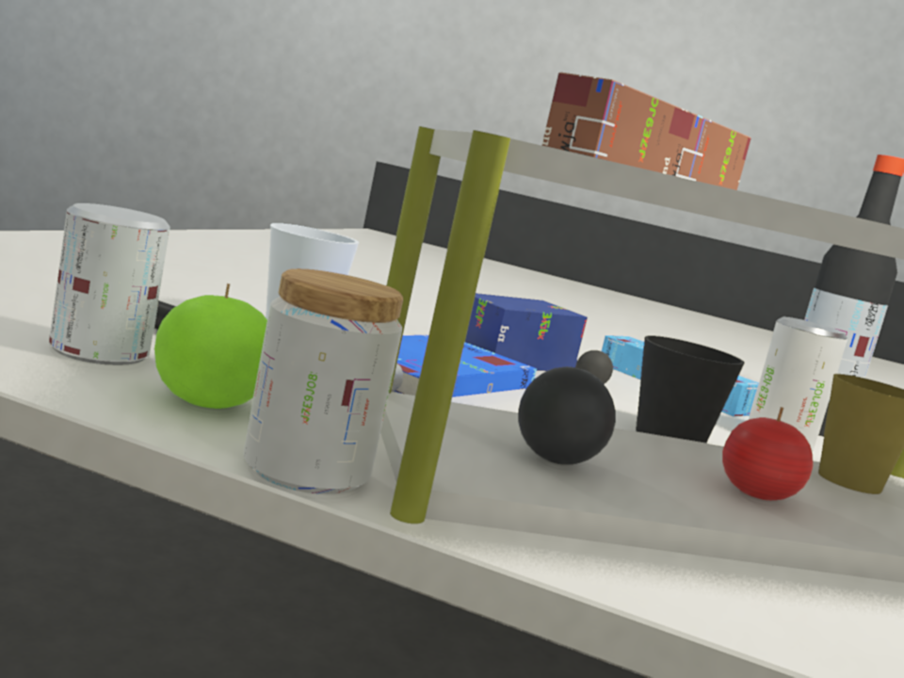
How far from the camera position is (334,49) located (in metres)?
3.176

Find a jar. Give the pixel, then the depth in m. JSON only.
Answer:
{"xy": [323, 381], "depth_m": 0.527}

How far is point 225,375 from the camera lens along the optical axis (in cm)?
62.3

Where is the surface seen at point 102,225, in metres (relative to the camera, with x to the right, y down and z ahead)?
(-0.251, -0.081, 0.676)

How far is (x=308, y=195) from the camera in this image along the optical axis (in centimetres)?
326.9

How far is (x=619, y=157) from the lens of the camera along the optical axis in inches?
21.77

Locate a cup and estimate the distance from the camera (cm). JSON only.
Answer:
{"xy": [684, 388], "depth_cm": 80.8}

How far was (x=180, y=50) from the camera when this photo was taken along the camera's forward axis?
3.243 meters

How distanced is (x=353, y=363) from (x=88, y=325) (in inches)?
10.51

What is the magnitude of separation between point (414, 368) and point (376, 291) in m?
0.276

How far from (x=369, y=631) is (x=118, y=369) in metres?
1.121

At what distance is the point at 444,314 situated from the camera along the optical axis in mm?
512

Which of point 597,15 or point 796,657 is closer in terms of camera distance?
point 796,657

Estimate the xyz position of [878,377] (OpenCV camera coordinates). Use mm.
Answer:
(714, 64, 1579)

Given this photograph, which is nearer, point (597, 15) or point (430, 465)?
point (430, 465)

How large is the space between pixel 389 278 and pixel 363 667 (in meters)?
1.055

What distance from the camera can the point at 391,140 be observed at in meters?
3.202

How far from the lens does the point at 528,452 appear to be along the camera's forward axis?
0.658 metres

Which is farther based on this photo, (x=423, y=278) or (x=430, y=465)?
(x=423, y=278)
